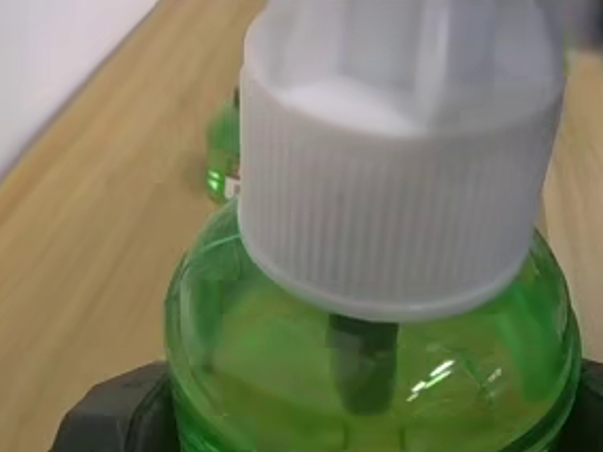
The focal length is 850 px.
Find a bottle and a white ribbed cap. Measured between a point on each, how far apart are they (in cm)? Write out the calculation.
Bottle: at (372, 334), depth ≈ 7.2 cm
White ribbed cap: at (402, 54), depth ≈ 5.8 cm
Difference in the image plane ≈ 2.0 cm
Depth difference = 7.2 − 5.8 = 1.4 cm
Total distance = √(difference in the image plane² + depth difference²) = √(2.0² + 1.4²) = 2.4 cm
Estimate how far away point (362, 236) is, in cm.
6.4
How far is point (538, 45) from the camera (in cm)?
6.0
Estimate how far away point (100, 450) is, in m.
0.07
